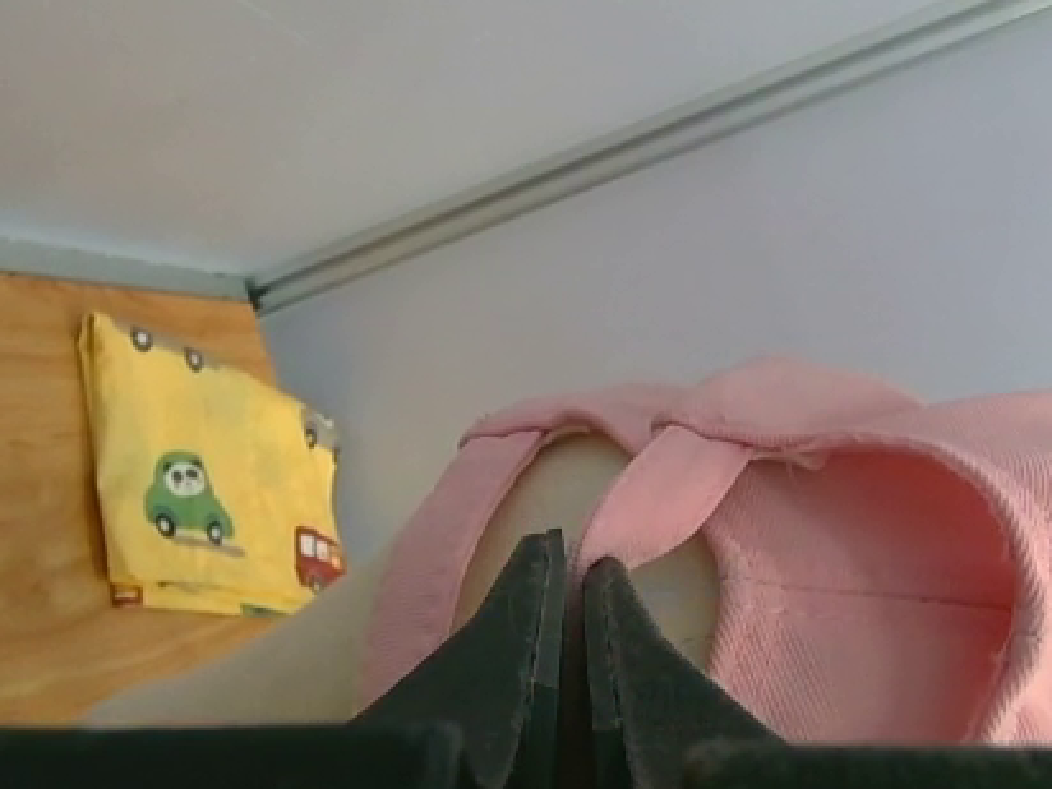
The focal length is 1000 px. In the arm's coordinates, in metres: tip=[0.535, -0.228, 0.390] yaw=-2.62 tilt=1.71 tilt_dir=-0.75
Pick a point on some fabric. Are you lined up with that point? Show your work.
Fabric: at (1035, 568)
Going straight down, the gripper lands at: (572, 566)
Error right in the picture ≈ 0.029 m
Error up in the picture ≈ 0.000 m
Picture right, in the arm's axes = (cos(yaw), sin(yaw)) = (cos(-2.62), sin(-2.62)) = (-0.867, -0.498)
Picture up, in the arm's axes = (-sin(yaw), cos(yaw)) = (0.498, -0.867)
Move = error right * picture right + error up * picture up = 0.029 * (-0.867, -0.498) + 0.000 * (0.498, -0.867) = (-0.025, -0.014) m
New position = tip + move = (0.535, -0.228) + (-0.025, -0.014) = (0.510, -0.242) m
Distance to move = sqrt((-0.025)^2 + (-0.014)^2) = 0.029 m
Lined up (within 0.02 m)? 0.029 >= 0.02, so no
